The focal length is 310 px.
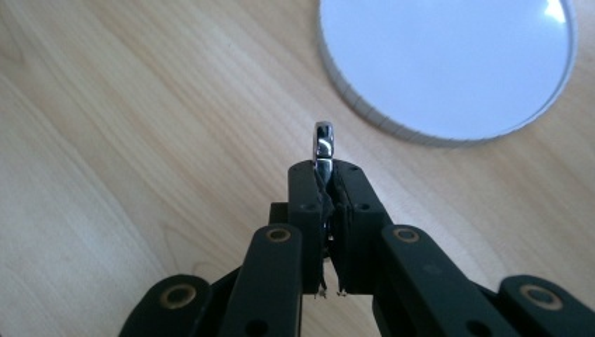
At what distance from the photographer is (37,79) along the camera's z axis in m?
0.19

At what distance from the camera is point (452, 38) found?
197 millimetres

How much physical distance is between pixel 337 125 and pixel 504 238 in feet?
0.40

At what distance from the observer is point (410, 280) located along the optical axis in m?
0.06

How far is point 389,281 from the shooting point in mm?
70

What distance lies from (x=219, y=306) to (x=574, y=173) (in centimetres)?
23.8

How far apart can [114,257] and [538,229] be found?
0.25 m

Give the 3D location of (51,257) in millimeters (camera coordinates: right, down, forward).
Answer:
(-139, 51, 172)

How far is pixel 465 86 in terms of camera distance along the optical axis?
0.19 metres

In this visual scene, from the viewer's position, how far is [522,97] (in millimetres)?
190

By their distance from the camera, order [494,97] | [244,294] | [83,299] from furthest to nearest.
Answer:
[494,97] > [83,299] > [244,294]

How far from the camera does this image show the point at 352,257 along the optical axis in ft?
0.26

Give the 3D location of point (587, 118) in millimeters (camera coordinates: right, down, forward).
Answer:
(194, -33, 203)

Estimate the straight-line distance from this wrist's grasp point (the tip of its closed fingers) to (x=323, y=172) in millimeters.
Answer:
10

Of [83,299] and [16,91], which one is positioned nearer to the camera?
[83,299]

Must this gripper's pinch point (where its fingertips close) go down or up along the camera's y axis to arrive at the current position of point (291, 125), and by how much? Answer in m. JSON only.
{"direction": "up", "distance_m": 0.033}

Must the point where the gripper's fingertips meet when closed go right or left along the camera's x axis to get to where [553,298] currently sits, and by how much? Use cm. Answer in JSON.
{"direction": "right", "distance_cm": 3.7}

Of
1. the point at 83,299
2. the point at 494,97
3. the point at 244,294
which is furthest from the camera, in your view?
the point at 494,97

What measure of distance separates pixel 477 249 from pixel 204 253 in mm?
163

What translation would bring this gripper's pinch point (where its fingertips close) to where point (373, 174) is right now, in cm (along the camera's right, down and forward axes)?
(3.9, -0.2, 7.6)

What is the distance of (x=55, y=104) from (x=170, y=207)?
0.325 ft

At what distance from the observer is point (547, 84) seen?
0.632ft

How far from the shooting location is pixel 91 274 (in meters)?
0.17

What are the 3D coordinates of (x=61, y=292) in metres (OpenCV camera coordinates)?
(-0.131, 0.069, 0.168)

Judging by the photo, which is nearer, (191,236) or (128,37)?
(191,236)

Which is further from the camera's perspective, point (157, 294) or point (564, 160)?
point (564, 160)

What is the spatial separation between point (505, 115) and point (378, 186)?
3.54 inches
